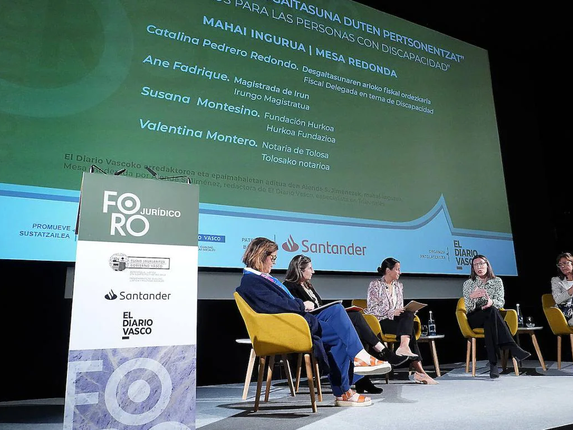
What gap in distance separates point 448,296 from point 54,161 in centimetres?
351

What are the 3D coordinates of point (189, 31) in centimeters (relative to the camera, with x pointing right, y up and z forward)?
(-74, 141, 370)

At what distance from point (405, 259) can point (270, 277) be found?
6.18 feet

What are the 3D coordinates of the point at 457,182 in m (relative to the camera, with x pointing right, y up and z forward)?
(1.76, 0.33, 4.80)

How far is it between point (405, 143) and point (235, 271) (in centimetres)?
216

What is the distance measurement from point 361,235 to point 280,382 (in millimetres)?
1401

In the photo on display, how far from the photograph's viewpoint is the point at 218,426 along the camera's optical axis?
2.36m

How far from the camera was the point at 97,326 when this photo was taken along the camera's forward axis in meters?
1.68

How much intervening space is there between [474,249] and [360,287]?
1408 mm

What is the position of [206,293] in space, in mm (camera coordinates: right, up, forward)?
(-577, -569, 3489)

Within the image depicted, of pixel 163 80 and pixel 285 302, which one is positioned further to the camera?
pixel 163 80

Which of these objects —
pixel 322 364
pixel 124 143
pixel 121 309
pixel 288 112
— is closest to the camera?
pixel 121 309

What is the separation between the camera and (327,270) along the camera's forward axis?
12.7 feet

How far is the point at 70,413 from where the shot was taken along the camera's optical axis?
5.24ft

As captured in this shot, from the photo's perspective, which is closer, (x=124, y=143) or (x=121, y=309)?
(x=121, y=309)

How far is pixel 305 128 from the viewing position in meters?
4.07

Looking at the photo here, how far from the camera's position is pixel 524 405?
264 centimetres

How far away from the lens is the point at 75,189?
3.09m

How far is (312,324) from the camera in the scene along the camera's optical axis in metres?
2.76

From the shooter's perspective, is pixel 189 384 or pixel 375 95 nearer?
pixel 189 384

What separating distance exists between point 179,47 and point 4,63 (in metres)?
1.16

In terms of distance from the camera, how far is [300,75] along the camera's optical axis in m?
4.14

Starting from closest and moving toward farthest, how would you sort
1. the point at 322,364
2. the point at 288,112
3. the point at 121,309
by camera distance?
the point at 121,309 → the point at 322,364 → the point at 288,112
